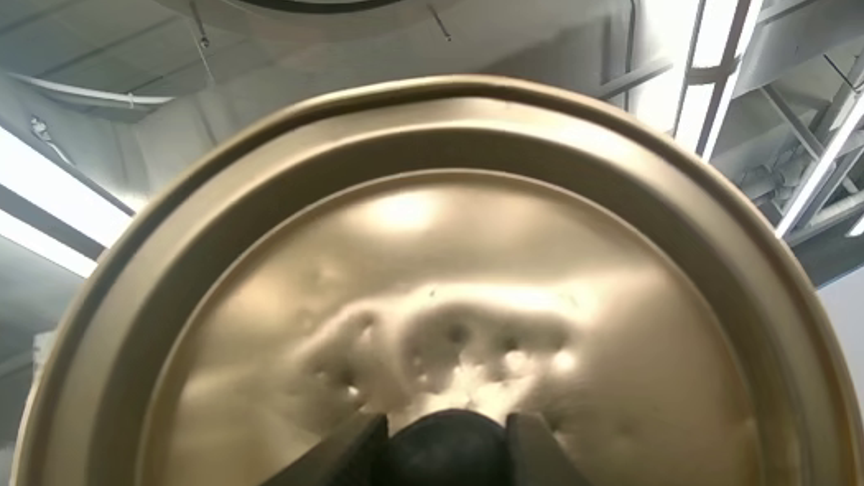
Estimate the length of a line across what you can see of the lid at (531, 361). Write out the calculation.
Real span ~ 16.2 cm
Opposite edges: (72, 311), (852, 396)
Apparent span = sqrt((852 - 72)**2 + (396 - 311)**2) = 785 px
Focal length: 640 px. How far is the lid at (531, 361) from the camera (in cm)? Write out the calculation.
Depth = focal length * real span / apparent span = 640 * 16.2 / 785 = 13.2 cm
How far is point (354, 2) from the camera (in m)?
1.160
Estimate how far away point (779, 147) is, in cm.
333.2
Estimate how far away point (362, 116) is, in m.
0.143
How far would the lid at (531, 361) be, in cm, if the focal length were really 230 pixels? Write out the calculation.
Depth = focal length * real span / apparent span = 230 * 16.2 / 785 = 4.7 cm
